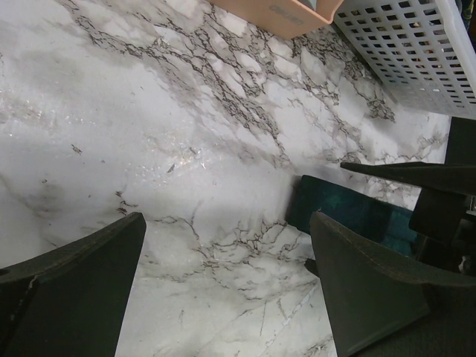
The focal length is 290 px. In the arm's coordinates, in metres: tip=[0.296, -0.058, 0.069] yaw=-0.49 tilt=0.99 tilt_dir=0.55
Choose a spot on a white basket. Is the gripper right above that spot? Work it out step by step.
White basket: at (413, 41)
Spot straight below the gripper: (177, 205)
Gap right in the image ~ 0.169 m
Gap up in the image ~ 0.125 m
Image right, in the arm's axes = (cos(yaw), sin(yaw)) = (cos(-0.49), sin(-0.49)) = (0.882, -0.471)
Image up, in the arm's axes = (-sin(yaw), cos(yaw)) = (0.471, 0.882)
Move = gap right * image right + gap up * image up = 0.169 * (0.882, -0.471) + 0.125 * (0.471, 0.882) = (0.208, 0.031) m
Goal = tip + move = (0.296, -0.058) + (0.208, 0.031) = (0.504, -0.027) m
Length of the move = sqrt(0.208**2 + 0.031**2) = 0.210 m
Lined up (within 0.02 m)? 0.210 >= 0.02, so no
